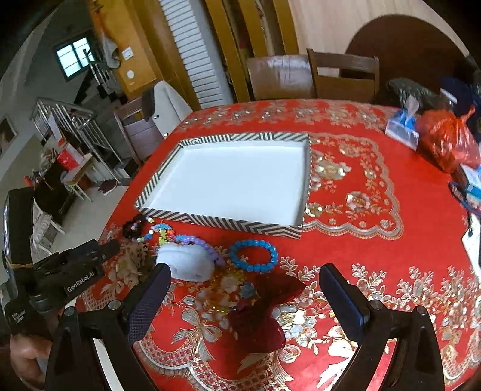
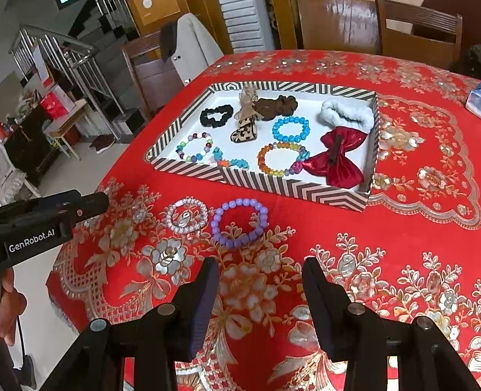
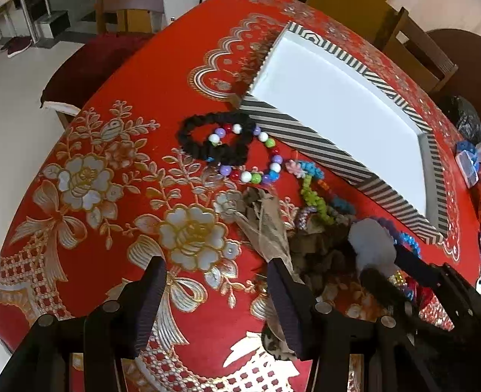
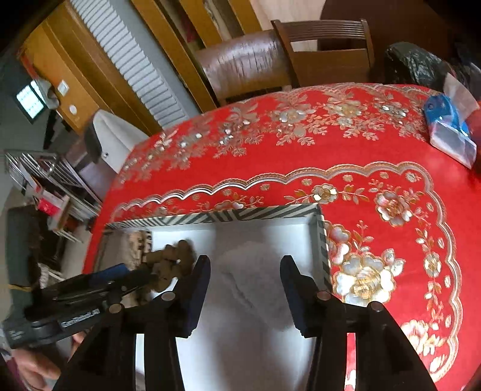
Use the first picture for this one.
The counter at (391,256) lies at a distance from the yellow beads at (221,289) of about 25.7 centimetres.
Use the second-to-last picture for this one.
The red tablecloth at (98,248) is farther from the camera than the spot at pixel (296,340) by 7.8 centimetres.
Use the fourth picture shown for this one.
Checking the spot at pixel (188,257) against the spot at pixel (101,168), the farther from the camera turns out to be the spot at pixel (101,168).
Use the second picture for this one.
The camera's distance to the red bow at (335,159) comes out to 27.8 centimetres.
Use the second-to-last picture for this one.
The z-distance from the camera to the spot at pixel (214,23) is 28.6 centimetres.
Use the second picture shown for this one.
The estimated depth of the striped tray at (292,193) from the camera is 27.1 centimetres.
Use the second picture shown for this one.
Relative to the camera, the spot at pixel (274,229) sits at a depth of 26.4 centimetres.
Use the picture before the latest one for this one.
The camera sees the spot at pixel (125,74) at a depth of 20.8 centimetres.
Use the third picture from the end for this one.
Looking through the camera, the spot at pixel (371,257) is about 21.2 centimetres away.
